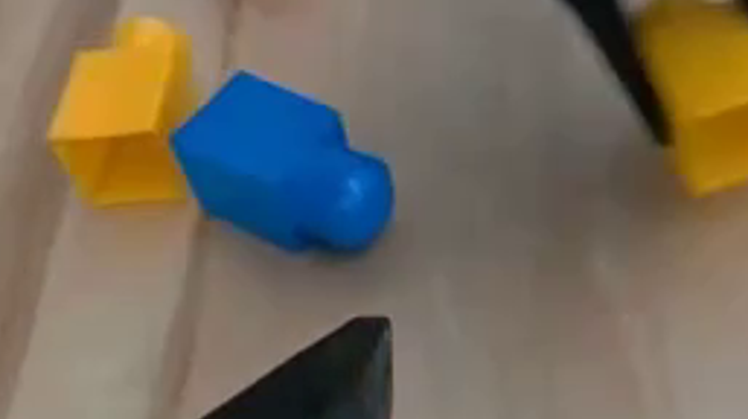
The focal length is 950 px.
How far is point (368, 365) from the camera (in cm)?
9.2
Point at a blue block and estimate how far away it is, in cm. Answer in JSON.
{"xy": [277, 173], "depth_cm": 25.5}
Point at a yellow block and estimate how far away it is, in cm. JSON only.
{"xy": [711, 53], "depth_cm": 25.2}
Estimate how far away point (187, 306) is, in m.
0.26
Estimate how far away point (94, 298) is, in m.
0.27
